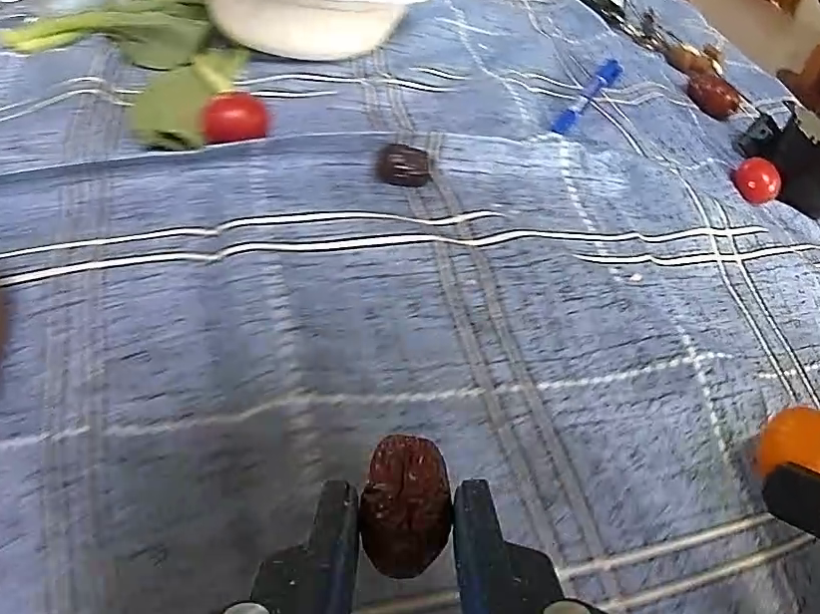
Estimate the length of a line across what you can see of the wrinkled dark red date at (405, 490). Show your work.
Physical size ≈ 3.0 cm
Edges: (405, 436), (405, 578)
Apparent size = 578 − 436 = 142 px
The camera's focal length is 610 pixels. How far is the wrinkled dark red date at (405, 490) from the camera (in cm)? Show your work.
Depth = focal length × physical size / apparent size = 610 × 3.0 / 142 = 12.9 cm
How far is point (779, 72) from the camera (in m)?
2.598
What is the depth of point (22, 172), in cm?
22.6
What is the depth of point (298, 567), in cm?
8.8
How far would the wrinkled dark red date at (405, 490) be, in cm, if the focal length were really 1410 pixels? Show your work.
Depth = focal length × physical size / apparent size = 1410 × 3.0 / 142 = 29.8 cm
